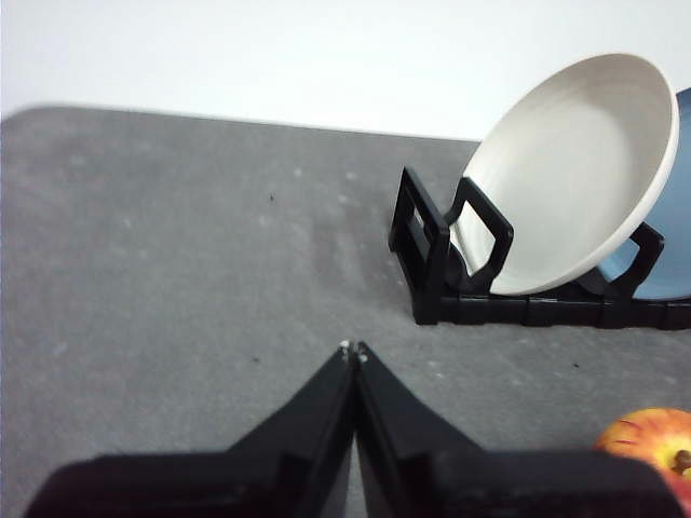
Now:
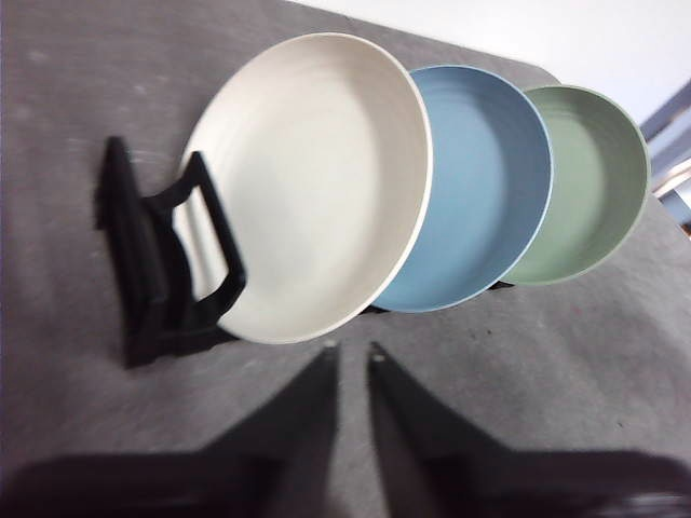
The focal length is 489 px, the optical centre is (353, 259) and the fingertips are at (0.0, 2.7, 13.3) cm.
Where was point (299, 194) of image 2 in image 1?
[555, 193]
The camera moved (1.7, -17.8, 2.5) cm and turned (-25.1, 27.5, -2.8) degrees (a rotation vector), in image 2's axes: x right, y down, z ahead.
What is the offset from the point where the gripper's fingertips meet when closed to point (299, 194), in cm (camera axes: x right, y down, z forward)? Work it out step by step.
In image 1: (555, 193)
Lens distortion: small
Without the rotation = (555, 193) rotated by (25.1, -27.5, 2.8) degrees = (327, -37)
Parallax in y = -37 - 194 = -231 px
Pixels from centre = -37 - 259 = -296 px
Depth = (focal length * move down - pixels from centre * move ahead) / parallax = (489 * (-17.8) - (-296) * 2.5) / (-231) = (-8704.2 - (-740)) / (-231) = -7964.2 / (-231) = 34.5 cm
Right of the camera = (x - centre x) * depth / focal length = (299 - 353) * 34.5 / 489 = -3.8 cm
Down from the camera = (y - centre y) * depth / focal length = (194 - 259) * 34.5 / 489 = -4.6 cm
Offset = (right, down, depth) - fingertips = (-3.8, -4.6, 34.5) - (0.0, 2.7, 13.3) = (-3.8, -7.3, 21.2) cm
If I closed now, would that point be between the fingertips? no
